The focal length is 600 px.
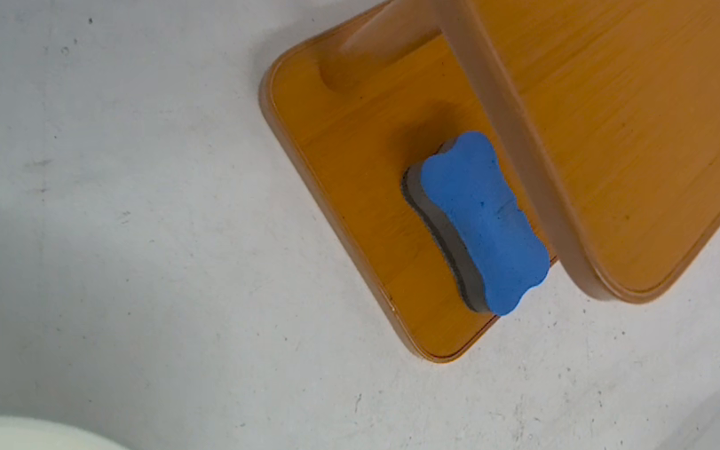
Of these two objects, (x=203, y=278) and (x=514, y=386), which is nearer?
(x=203, y=278)

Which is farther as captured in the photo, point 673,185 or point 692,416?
point 692,416

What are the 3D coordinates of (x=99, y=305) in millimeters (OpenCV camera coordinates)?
(-81, 24, 222)

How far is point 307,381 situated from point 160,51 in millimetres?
126

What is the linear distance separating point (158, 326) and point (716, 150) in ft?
0.615

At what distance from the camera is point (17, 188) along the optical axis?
0.705ft

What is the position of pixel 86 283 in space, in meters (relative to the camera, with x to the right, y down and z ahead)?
(-0.084, 0.017, 0.220)

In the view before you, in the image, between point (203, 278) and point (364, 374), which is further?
point (364, 374)

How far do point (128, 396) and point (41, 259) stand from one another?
49mm

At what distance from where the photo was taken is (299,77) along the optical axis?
0.790 ft

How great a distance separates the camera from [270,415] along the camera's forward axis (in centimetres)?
24.0

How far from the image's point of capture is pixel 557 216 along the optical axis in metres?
0.120

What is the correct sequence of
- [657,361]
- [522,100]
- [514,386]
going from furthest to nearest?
[657,361], [514,386], [522,100]

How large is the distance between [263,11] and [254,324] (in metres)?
0.112

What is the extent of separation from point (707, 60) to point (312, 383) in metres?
0.180

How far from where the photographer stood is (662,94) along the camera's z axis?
13.0 centimetres

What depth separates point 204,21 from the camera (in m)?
0.236

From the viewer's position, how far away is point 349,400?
0.252 meters

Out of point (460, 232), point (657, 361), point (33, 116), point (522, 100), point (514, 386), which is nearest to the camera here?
point (522, 100)

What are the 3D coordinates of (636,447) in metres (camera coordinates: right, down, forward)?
(0.153, 0.117, 0.311)

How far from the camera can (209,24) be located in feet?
0.777

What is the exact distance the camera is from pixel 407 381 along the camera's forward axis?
0.857 feet

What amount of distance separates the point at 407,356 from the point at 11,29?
175 mm
